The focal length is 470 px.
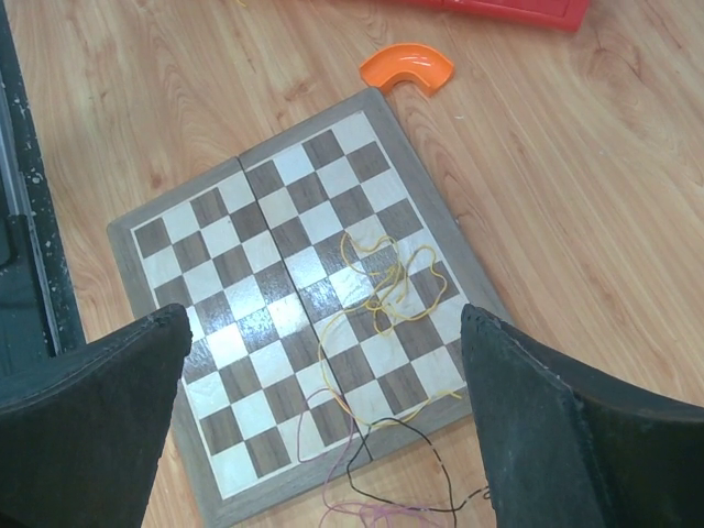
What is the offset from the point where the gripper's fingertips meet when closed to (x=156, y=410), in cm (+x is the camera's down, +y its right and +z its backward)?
(2.1, -4.1, 2.8)

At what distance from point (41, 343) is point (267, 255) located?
24.7 cm

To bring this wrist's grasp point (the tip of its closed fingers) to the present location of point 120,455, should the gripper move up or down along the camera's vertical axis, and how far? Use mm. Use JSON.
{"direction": "down", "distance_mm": 25}

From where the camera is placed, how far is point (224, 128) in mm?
473

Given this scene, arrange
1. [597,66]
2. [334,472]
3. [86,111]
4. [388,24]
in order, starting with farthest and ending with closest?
[86,111]
[388,24]
[597,66]
[334,472]

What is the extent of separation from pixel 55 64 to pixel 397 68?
0.40 meters

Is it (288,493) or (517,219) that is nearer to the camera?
(288,493)

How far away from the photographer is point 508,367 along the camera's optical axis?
0.339ft

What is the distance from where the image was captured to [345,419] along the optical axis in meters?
0.37

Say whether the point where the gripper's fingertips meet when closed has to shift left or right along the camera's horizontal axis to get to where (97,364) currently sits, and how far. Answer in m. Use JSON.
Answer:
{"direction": "left", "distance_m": 0.041}

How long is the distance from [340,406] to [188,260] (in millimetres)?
185

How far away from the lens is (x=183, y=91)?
19.33 inches

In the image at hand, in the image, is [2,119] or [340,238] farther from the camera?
[2,119]

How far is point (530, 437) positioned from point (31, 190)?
1.862ft

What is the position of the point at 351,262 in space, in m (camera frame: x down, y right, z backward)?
(-0.001, -0.001, -0.396)

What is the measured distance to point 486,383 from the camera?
119 mm

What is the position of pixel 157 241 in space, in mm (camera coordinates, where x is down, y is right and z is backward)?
(-21, -178, -428)

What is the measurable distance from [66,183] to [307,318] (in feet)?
1.02

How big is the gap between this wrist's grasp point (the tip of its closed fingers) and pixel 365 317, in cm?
23.7

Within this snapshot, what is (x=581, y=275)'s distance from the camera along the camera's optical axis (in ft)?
1.28

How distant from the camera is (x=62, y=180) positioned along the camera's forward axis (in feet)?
1.60

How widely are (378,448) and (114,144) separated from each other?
1.318ft

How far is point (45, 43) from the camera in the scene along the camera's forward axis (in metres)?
0.54

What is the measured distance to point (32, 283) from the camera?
0.46m

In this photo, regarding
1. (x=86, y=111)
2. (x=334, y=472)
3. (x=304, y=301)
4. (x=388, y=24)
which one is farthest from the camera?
(x=86, y=111)

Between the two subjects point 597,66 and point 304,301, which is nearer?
point 304,301

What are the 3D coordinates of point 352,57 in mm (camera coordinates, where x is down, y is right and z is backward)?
(-206, 0, -469)
